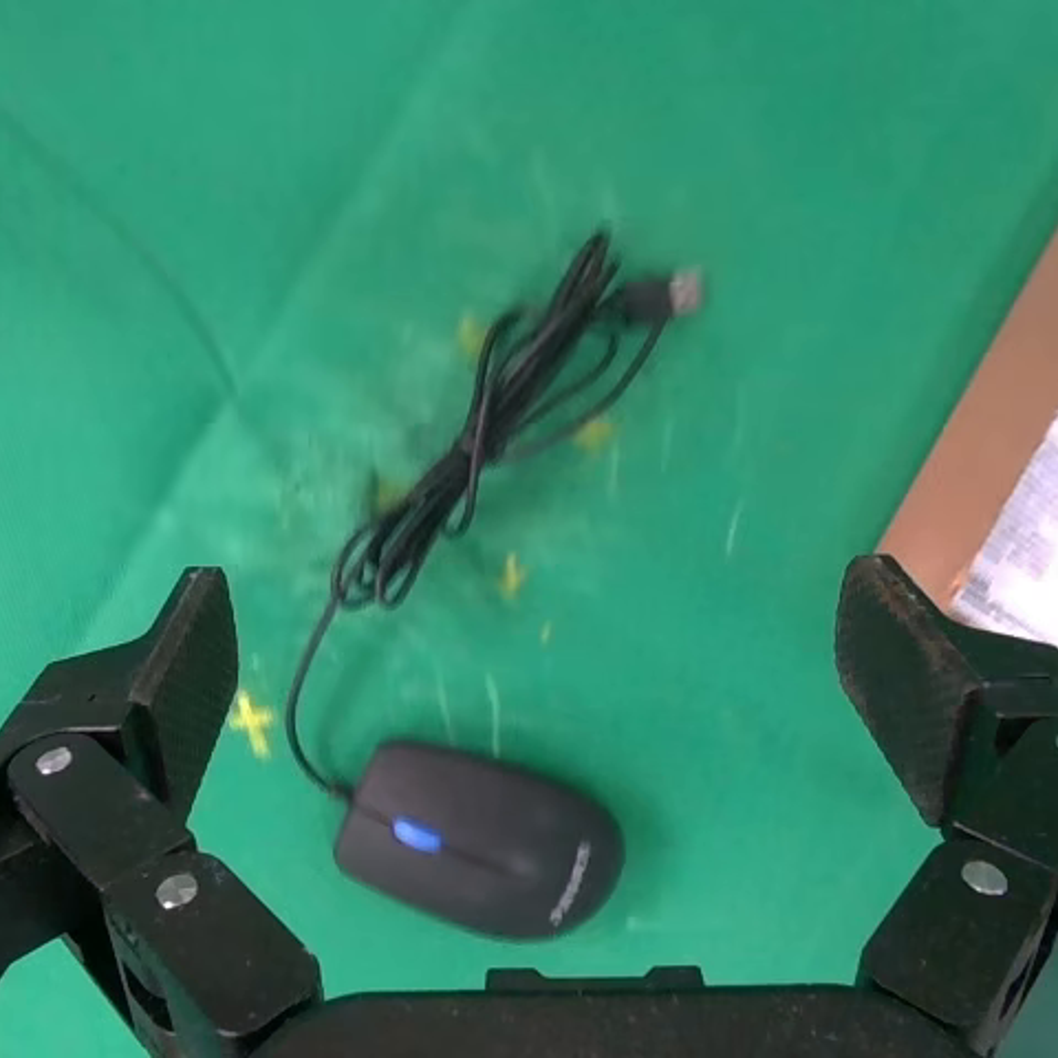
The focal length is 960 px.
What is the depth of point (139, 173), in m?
0.272
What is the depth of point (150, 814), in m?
0.091
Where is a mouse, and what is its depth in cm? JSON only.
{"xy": [477, 838], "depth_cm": 33.2}
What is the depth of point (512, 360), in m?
0.315
